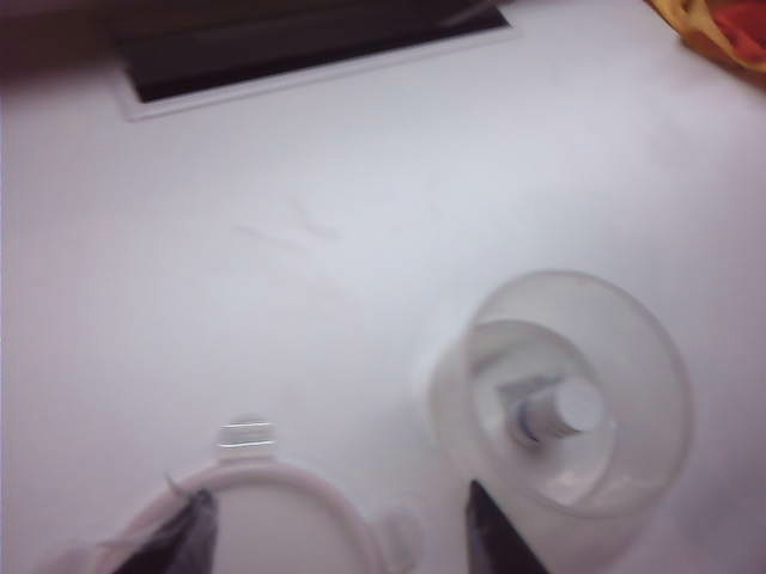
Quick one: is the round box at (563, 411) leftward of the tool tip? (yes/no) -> No.
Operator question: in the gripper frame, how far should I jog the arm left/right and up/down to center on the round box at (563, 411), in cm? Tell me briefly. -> It's 10.8 centimeters to the right and 14.0 centimeters down.
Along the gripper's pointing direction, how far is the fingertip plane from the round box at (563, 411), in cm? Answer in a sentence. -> The axial distance from the jaws to the round box at (563, 411) is 18.2 centimeters.
